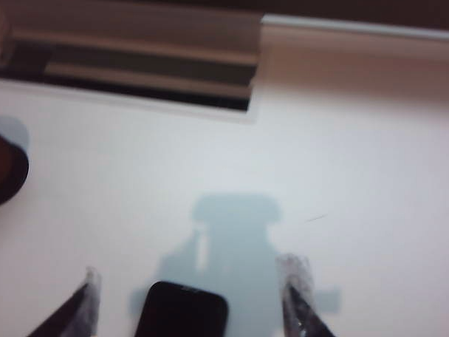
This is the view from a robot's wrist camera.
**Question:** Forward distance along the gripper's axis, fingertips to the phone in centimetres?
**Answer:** 13.5 centimetres

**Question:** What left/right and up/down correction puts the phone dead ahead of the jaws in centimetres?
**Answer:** 3.5 centimetres left / 21.0 centimetres down

